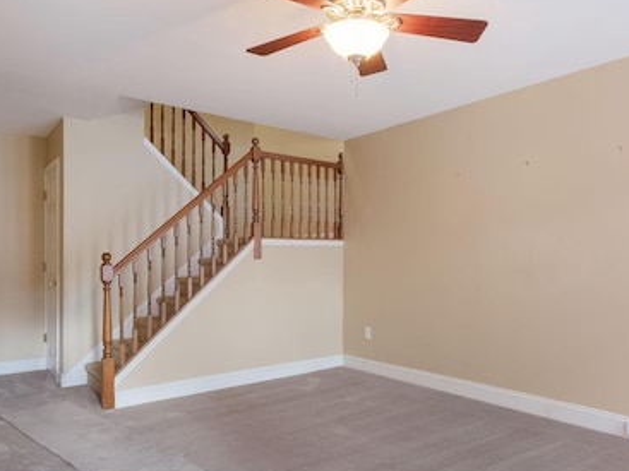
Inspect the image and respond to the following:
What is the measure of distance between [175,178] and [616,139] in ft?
14.6

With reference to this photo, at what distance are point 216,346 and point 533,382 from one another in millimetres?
2920

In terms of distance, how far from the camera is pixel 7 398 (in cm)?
472

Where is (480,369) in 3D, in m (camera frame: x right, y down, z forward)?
(1.48, 1.19, 4.37)

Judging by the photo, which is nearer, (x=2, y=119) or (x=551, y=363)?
(x=551, y=363)

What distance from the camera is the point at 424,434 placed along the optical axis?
355cm

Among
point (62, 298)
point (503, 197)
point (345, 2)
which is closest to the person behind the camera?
point (345, 2)

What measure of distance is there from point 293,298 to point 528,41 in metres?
3.48

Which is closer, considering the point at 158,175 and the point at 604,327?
the point at 604,327

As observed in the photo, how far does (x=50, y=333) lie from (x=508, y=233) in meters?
4.87

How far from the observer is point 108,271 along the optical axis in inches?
172

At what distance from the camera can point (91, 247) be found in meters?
5.41

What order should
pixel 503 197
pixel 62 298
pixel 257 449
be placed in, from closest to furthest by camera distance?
pixel 257 449 → pixel 503 197 → pixel 62 298

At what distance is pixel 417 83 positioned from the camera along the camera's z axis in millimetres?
4017

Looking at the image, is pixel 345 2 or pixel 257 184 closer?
pixel 345 2

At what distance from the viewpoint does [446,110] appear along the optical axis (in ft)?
15.7

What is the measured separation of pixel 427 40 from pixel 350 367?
12.5 ft

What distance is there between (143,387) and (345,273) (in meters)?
2.57

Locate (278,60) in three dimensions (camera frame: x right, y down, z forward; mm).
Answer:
(-241, -1213, 3614)

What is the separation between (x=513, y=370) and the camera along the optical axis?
410 cm

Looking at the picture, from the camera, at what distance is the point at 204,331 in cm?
493

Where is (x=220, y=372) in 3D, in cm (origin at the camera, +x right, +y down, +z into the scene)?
(-91, 135, 499)

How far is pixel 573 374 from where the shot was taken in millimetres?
3692
